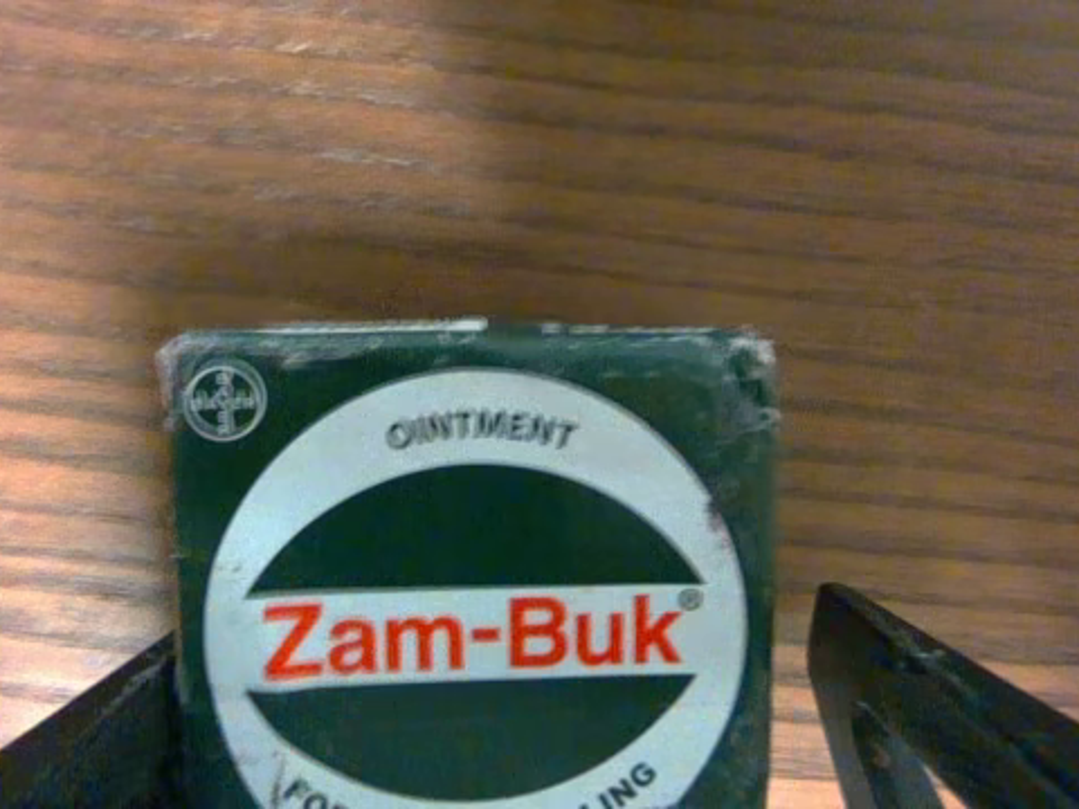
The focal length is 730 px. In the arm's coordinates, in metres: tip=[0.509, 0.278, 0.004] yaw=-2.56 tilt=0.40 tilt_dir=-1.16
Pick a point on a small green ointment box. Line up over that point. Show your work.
Small green ointment box: pixel (470, 450)
Where the gripper would land: (497, 668)
Gap right in the image ≈ -0.004 m
Gap up in the image ≈ 0.030 m
Image right, in the arm's axes = (cos(yaw), sin(yaw)) = (cos(-2.56), sin(-2.56)) = (-0.836, -0.549)
Image up, in the arm's axes = (-sin(yaw), cos(yaw)) = (0.549, -0.836)
Move = gap right · image right + gap up · image up = -0.004 · (-0.836, -0.549) + 0.030 · (0.549, -0.836) = (0.020, -0.023) m
Target = tip + move = (0.509, 0.278) + (0.020, -0.023) = (0.529, 0.255) m
Length of the move = √(0.020² + (-0.023)²) = 0.030 m
Already lined up (within 0.02 m)? 0.030 ≥ 0.02, so no
